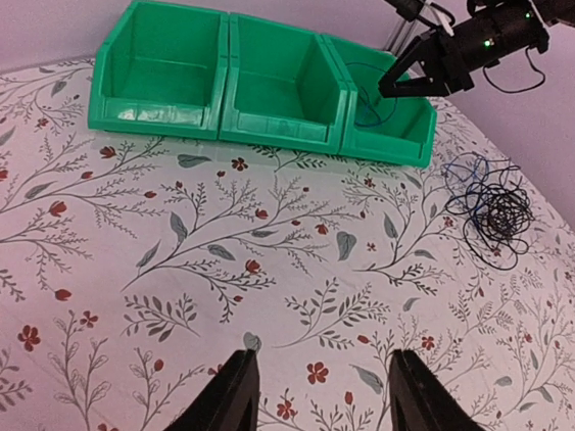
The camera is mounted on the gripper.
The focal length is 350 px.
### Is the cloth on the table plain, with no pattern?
No, it is patterned.

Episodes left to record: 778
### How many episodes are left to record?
There are 778 episodes left to record.

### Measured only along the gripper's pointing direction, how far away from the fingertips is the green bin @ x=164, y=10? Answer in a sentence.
Projected onto the approach axis, the distance from the fingertips to the green bin @ x=164, y=10 comes to 334 mm.

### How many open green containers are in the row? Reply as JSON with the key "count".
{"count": 3}

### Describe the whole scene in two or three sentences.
A table covered with a floral-patterned cloth has a row of open green containers along its far side. A black robotic gripper reaches in from the upper right, over the rightmost container, where there is some dark blue cord-like material. A tangle of dark and blue cords or bands lies on the cloth to the right, and two dark gripper fingers show at the bottom edge.

